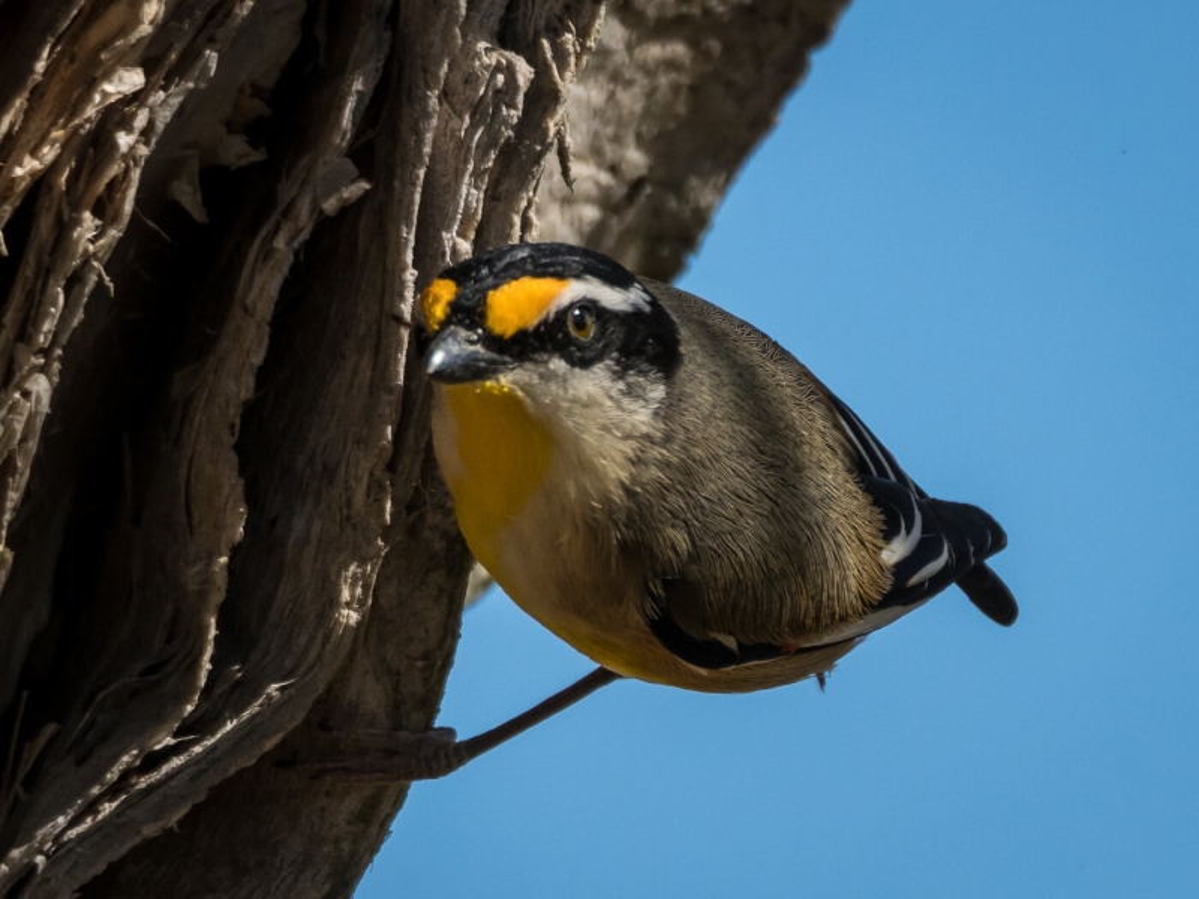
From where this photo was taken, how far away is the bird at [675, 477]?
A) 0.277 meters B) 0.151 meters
A
